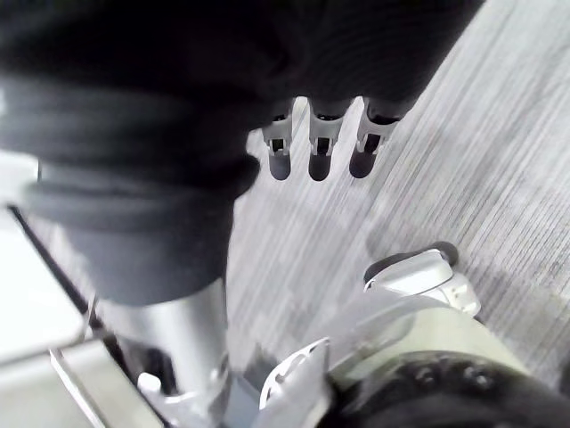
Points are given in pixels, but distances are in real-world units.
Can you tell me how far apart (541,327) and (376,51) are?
651 millimetres

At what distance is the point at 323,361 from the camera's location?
128 mm

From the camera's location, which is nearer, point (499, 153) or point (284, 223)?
point (499, 153)

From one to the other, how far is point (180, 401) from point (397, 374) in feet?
0.281

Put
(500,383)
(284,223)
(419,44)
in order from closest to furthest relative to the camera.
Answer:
(419,44) < (500,383) < (284,223)

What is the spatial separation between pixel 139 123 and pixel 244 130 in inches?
0.86

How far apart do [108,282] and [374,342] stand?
120 mm

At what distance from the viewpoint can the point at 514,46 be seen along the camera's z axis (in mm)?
503

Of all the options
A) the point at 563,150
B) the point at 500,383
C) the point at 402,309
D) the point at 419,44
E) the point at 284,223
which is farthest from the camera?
the point at 284,223

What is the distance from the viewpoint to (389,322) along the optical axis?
0.151 meters

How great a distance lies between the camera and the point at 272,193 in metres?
0.759

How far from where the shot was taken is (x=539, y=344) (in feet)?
1.556

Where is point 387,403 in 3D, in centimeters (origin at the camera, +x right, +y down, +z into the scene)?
(4.1, 6.8, 10.1)

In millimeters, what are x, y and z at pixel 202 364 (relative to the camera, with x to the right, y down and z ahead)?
(-24, 46, 87)

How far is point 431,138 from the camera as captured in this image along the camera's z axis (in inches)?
22.45

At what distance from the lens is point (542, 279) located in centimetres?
47.6

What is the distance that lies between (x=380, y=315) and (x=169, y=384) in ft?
0.412

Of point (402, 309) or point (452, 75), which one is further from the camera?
point (452, 75)

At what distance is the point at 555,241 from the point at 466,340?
20.17 inches

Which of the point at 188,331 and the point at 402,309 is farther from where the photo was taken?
the point at 402,309

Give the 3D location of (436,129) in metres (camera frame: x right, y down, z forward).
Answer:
(0.333, -0.194, 0.566)

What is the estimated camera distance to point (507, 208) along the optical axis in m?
0.505

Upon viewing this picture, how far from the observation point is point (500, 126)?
0.513m
